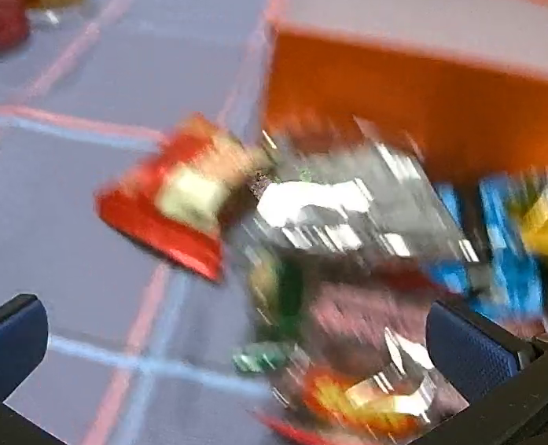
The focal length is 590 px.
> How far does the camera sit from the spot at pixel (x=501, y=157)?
I'd estimate 335 millimetres.
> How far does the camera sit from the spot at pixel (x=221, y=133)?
I'd estimate 342 millimetres.
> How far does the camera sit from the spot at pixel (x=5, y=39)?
I'd estimate 437 millimetres.
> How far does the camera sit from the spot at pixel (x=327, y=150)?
I'd estimate 275 millimetres.
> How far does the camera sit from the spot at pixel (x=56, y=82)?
I'd estimate 420 millimetres.
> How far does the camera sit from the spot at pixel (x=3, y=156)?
I'd estimate 350 millimetres.
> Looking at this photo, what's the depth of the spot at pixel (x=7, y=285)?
It's roughly 277 millimetres from the lens.
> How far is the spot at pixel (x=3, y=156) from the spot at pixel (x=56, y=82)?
Roughly 97 millimetres in a straight line.
